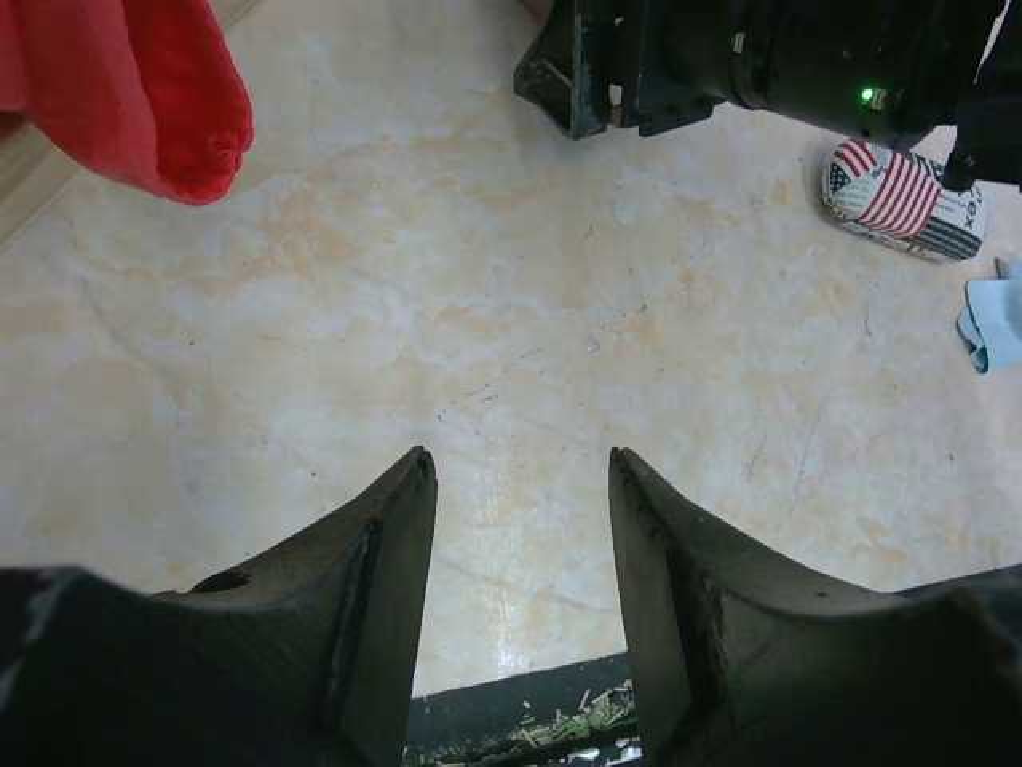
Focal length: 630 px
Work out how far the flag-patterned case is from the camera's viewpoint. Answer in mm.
~430 mm
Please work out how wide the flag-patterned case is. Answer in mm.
~64 mm
